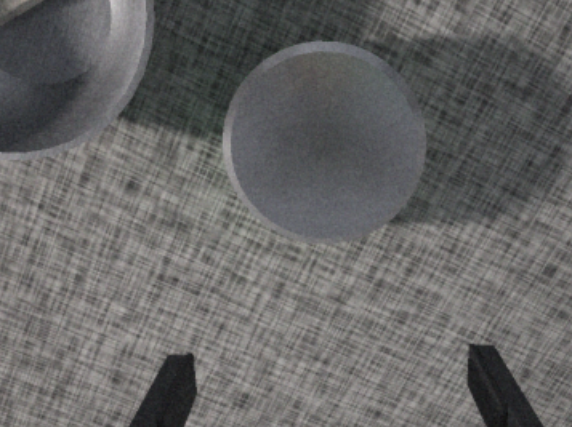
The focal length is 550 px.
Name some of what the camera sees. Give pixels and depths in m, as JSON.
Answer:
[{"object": "can", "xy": [324, 143], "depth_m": 0.225}]

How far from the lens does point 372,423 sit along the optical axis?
0.299m

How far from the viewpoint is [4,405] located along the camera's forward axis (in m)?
0.310

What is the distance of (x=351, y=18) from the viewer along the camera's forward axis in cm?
24.4

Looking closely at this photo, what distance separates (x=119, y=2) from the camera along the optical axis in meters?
0.243

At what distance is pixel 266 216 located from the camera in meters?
0.235
